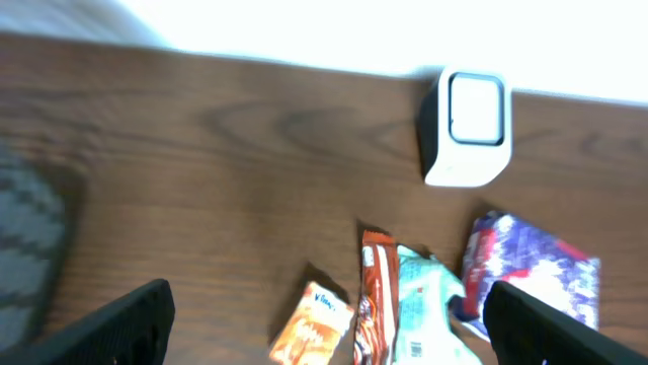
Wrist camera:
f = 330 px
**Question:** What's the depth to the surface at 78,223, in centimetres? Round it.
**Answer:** 32 centimetres

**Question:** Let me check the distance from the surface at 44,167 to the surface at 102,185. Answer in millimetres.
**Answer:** 61 millimetres

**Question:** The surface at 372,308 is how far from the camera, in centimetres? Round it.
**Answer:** 31 centimetres

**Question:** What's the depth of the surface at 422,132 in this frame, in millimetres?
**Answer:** 422 millimetres

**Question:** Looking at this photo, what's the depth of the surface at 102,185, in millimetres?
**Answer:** 337 millimetres

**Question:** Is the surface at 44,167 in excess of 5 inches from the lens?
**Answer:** Yes

